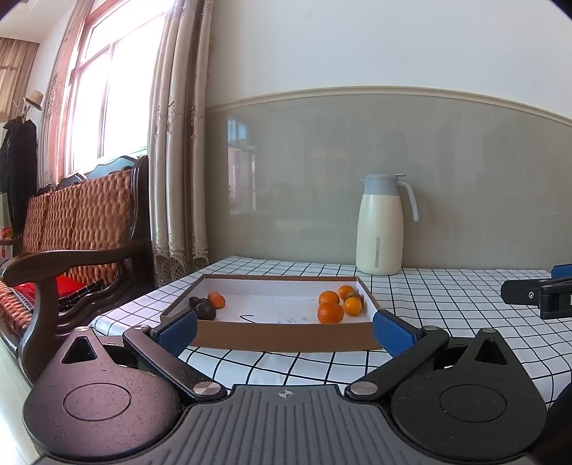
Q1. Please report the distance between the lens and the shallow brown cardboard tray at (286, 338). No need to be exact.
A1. 35 centimeters or so.

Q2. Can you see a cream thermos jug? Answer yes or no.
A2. Yes

